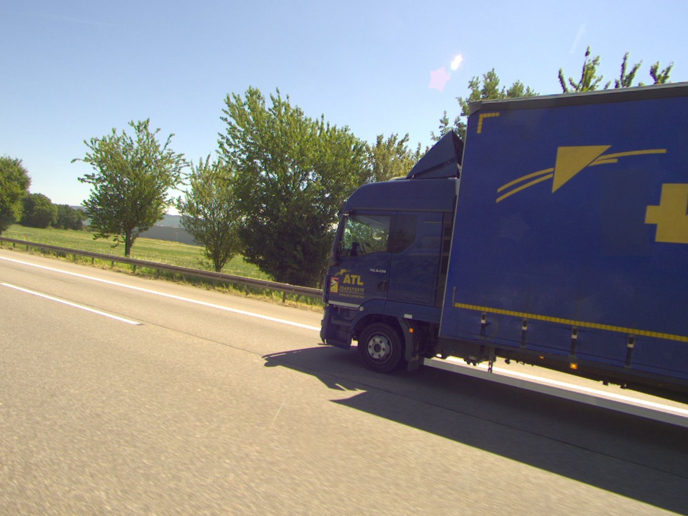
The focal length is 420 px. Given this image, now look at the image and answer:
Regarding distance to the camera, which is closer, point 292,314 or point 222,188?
point 292,314

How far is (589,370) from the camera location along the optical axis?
542 cm

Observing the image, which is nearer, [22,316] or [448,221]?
[448,221]

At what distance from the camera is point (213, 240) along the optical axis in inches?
1106

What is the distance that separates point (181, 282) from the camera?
2046 centimetres

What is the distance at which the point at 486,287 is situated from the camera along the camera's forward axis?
5.82m

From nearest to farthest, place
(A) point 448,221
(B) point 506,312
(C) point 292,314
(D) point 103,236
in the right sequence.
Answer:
(B) point 506,312 → (A) point 448,221 → (C) point 292,314 → (D) point 103,236

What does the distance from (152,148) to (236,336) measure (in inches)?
1099

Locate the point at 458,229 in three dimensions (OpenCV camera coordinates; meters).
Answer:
(1.67, -0.39, 6.17)

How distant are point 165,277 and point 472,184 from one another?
19.1 meters

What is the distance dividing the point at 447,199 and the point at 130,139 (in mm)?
31156

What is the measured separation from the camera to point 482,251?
593 centimetres

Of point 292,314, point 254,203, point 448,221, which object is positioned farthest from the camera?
point 254,203

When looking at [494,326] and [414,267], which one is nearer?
[494,326]

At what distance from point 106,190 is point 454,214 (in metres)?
31.1

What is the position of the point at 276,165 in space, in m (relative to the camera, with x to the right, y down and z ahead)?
(-3.50, -4.60, 22.14)

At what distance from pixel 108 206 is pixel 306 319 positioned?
2427 centimetres

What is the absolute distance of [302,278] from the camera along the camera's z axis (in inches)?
884

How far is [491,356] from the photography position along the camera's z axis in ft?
19.0

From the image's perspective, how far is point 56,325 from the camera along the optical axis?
698cm

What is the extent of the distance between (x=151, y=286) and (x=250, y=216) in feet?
27.2

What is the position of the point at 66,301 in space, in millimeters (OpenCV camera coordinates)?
(-6386, 963, 9726)

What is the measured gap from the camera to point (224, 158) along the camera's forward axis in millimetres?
25243
